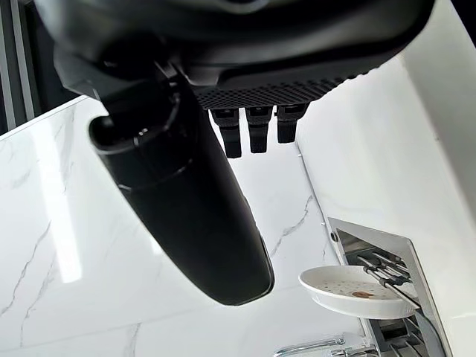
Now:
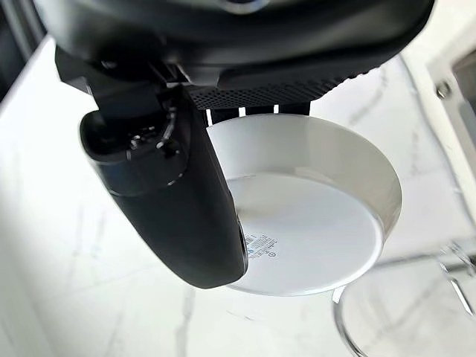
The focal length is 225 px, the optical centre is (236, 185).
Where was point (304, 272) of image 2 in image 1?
out of view
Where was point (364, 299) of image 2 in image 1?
out of view
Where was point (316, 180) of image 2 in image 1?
out of view
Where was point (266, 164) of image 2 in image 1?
out of view
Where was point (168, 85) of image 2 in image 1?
on the gripper
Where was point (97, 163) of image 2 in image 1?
on the gripper
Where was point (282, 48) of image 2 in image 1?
on the gripper
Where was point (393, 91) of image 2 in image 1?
[316, 227]
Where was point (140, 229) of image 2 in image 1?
on the gripper
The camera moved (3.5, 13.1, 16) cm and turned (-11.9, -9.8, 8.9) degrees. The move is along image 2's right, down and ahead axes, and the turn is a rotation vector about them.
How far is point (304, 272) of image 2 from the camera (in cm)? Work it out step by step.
Same point in image 1: out of view, so can't triangulate
Depth ≈ 14.0 cm
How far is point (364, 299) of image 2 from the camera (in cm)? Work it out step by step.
Same point in image 1: out of view, so can't triangulate
Depth ≈ 51.0 cm
